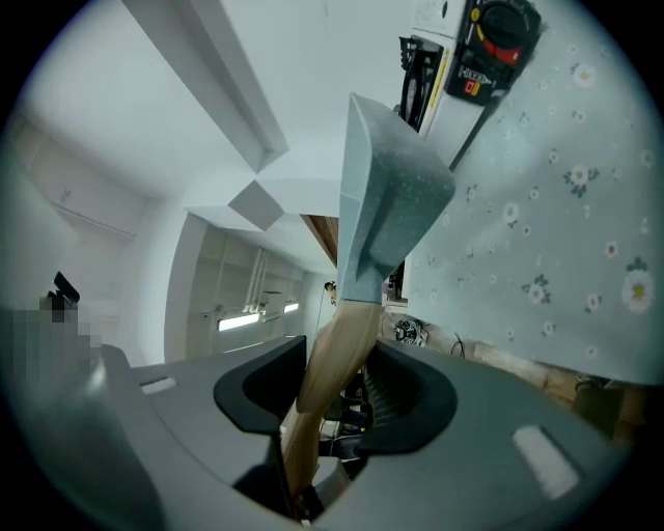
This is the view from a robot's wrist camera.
Pixel (448, 340) lies at roughly 115 cm from the camera.
Pixel (308, 298) lies at roughly 487 cm from the camera.
Pixel (209, 206) lies at roughly 77 cm from the camera.
Pixel (269, 272) lies at roughly 388 cm from the camera.
Pixel (332, 364) lies at roughly 8 cm from the camera.
